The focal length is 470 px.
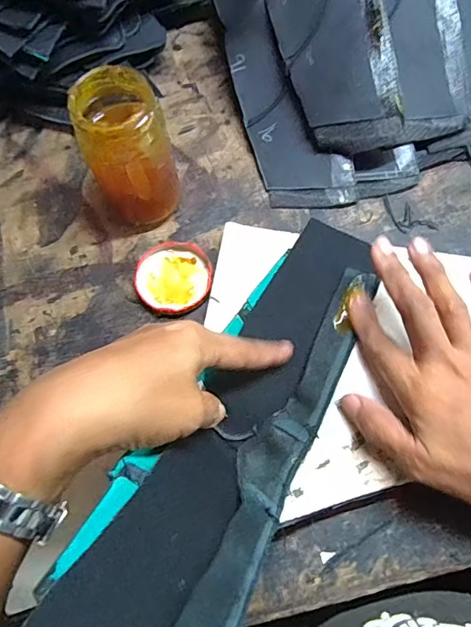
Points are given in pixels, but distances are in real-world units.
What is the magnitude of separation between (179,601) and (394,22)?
0.424m

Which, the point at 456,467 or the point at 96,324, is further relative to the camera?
the point at 96,324

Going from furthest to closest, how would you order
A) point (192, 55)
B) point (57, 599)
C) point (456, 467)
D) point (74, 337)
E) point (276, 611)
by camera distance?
point (192, 55) > point (74, 337) > point (276, 611) > point (456, 467) > point (57, 599)

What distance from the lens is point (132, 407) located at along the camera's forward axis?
0.673 feet

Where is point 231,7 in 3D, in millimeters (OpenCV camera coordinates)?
(-3, -267, 414)

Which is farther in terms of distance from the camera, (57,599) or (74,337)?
(74,337)

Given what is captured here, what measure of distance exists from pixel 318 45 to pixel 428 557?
0.378 meters

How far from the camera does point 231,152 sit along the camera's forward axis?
418 millimetres

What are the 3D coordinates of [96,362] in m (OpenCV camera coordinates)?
(-0.060, 0.021, 0.204)

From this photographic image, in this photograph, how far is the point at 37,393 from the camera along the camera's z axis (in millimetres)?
190

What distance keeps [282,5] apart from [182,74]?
12.0 cm

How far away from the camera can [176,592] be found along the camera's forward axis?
0.588ft

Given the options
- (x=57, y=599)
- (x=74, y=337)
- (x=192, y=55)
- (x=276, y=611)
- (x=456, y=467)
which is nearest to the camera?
(x=57, y=599)

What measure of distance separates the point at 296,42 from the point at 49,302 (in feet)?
0.938

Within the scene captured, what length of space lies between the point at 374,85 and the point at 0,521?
14.37 inches

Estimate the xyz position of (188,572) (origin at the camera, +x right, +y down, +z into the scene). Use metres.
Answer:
(-0.019, 0.106, 0.189)

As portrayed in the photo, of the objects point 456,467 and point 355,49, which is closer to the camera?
point 456,467

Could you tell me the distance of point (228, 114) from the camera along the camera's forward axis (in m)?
0.434

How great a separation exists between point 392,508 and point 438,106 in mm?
314

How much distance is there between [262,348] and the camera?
28.5cm

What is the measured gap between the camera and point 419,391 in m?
0.266

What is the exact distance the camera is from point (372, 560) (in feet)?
0.950

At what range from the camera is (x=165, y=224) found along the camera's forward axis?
39.2 centimetres
